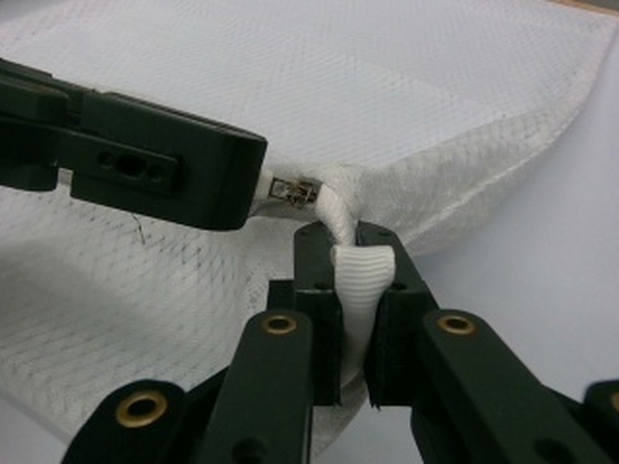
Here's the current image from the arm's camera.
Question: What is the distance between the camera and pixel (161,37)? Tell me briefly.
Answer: From the viewpoint of this photo, pixel (161,37) is 310 millimeters away.

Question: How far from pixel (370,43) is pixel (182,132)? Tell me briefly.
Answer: Going straight from pixel (182,132) to pixel (370,43) covers 257 millimeters.

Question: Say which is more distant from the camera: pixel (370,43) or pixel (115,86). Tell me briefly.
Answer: Depth comparison of pixel (370,43) and pixel (115,86): the farther is pixel (370,43).

